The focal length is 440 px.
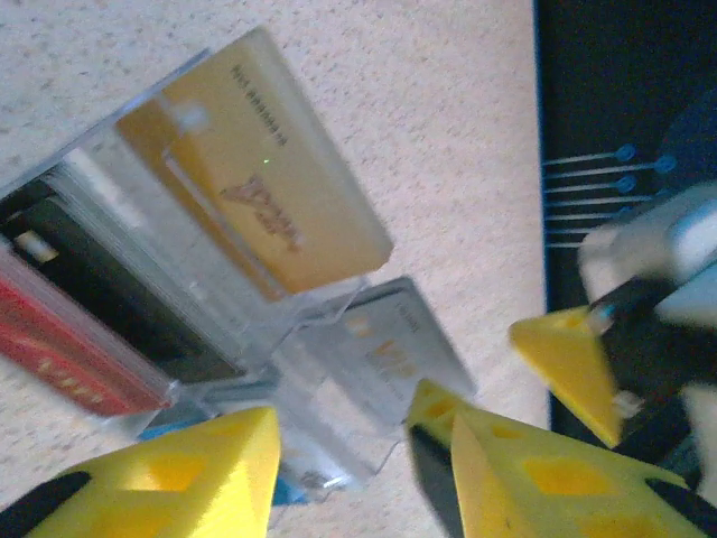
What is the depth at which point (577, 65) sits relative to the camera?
54.5 cm

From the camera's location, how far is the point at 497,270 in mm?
479

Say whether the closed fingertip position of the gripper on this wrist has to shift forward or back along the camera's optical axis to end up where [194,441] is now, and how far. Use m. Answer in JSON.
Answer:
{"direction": "back", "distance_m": 0.020}

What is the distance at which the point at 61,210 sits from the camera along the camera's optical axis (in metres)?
0.124

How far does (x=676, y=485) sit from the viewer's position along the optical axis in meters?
0.060

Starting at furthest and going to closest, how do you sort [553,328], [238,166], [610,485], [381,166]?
[381,166], [553,328], [238,166], [610,485]

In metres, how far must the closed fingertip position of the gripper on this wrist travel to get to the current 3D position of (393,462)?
0.293

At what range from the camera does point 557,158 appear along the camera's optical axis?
578 millimetres

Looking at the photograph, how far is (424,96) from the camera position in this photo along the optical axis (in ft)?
1.217

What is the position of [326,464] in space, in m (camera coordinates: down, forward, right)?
(0.092, 0.204, -0.015)

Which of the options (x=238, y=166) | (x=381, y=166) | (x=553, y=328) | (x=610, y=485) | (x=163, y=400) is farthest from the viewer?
(x=381, y=166)

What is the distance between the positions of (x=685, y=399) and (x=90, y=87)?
238 millimetres

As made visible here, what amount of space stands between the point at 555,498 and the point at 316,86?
278 millimetres

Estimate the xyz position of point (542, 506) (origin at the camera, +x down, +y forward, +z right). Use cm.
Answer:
(3.0, 5.5, 2.4)

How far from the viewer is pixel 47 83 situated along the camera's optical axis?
7.07 inches

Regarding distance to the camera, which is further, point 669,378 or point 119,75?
point 119,75

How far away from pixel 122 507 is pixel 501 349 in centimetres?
47.9

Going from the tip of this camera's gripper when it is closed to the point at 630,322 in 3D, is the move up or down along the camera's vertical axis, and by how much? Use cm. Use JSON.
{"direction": "up", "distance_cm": 2.3}

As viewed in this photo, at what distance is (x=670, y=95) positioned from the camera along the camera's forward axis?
1.594 ft

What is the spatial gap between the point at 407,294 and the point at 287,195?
0.207 feet

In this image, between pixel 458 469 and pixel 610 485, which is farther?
pixel 458 469

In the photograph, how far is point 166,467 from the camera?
7.0 cm

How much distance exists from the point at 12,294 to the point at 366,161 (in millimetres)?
238

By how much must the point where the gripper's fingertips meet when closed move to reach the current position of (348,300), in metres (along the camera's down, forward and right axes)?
(-0.021, 0.084, -0.005)

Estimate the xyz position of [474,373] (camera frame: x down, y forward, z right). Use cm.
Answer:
(10.8, 44.8, 11.9)

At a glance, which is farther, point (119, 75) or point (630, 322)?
point (119, 75)

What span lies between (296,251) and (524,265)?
437 mm
